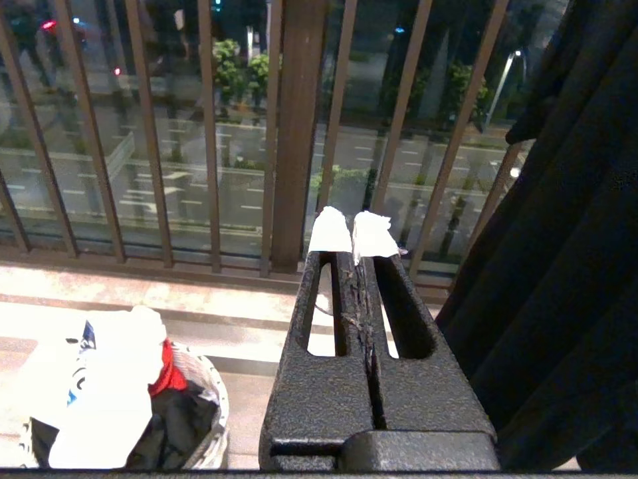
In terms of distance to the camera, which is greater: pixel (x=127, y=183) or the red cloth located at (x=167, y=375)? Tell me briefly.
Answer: Pixel (x=127, y=183), by depth.
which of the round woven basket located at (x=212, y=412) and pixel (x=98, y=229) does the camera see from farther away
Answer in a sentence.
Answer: Pixel (x=98, y=229) is the farther one.
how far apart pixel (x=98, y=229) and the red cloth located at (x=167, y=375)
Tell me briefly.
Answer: About 47.7 centimeters.
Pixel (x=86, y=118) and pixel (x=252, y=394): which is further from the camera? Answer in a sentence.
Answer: Pixel (x=252, y=394) is the more distant one.
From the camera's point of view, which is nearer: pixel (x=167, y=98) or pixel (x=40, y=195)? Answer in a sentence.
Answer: Pixel (x=167, y=98) is closer to the camera.
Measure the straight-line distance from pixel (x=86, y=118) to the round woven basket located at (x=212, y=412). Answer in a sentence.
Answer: My estimate is 65.7 centimeters.
